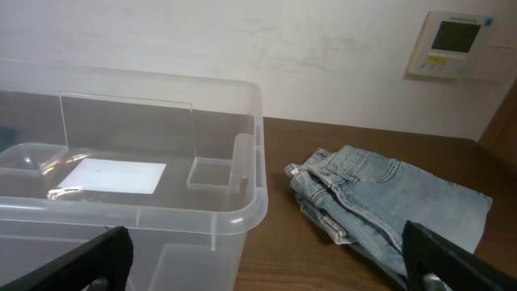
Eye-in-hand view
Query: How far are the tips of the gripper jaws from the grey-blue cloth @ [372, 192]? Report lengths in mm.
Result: Approximately 307 millimeters.
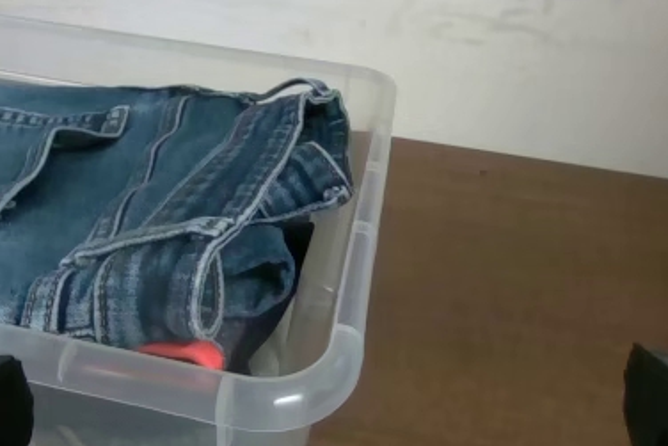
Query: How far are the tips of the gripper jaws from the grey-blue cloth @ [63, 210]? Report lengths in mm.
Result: Approximately 184 millimeters.
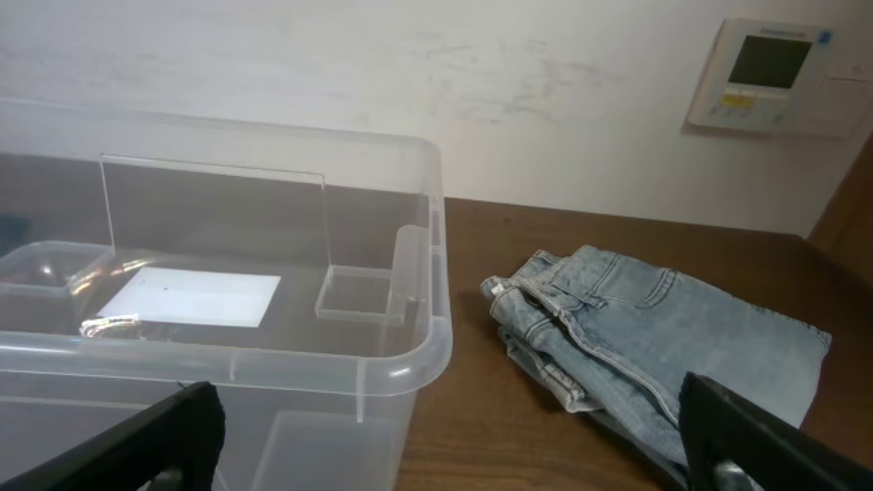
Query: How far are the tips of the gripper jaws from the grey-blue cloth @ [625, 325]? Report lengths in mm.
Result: Approximately 305 millimeters.
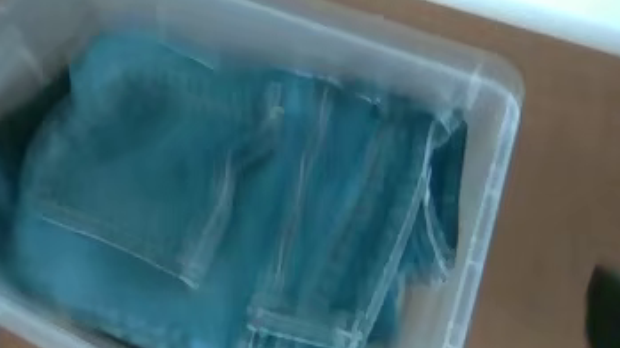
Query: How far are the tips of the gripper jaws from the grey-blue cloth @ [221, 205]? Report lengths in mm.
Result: Approximately 266 millimeters.
